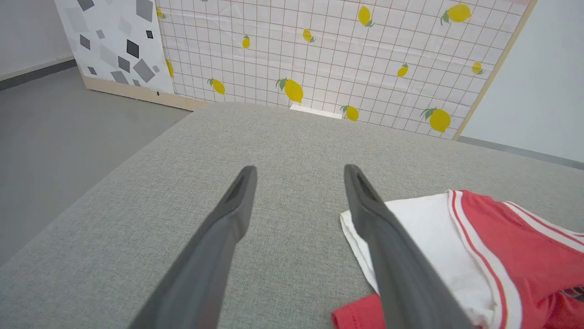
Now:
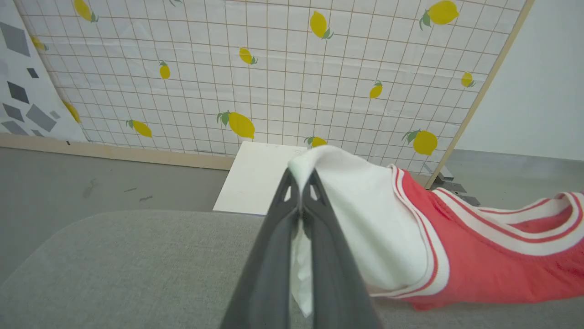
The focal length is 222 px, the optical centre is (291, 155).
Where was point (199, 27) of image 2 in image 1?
[277, 11]
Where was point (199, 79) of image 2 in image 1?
[269, 50]
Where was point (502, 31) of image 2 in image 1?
[507, 30]
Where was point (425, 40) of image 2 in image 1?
[444, 33]
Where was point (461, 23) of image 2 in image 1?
[473, 22]
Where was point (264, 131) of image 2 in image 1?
[310, 97]
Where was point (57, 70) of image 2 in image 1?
[168, 34]
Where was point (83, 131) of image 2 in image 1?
[173, 84]
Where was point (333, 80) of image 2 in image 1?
[370, 59]
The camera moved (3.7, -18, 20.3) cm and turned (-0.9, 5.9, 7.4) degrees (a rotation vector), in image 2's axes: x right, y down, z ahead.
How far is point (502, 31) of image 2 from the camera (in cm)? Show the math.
In image 1: (507, 30)
Lens distortion: too large to triangulate
Depth ≈ 50.6 cm
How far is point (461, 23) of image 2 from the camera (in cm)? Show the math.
In image 1: (473, 22)
Lens distortion: too large to triangulate
Depth ≈ 50.5 cm
